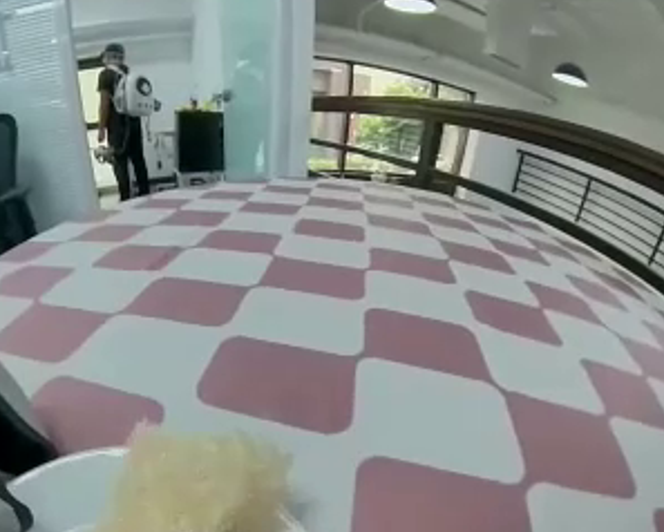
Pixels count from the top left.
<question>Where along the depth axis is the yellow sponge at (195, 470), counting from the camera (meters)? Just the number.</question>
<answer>0.101</answer>
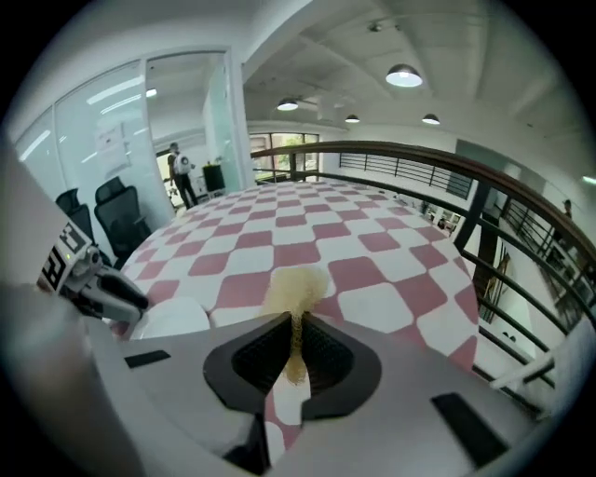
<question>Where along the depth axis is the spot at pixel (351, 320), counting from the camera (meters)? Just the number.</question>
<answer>0.155</answer>
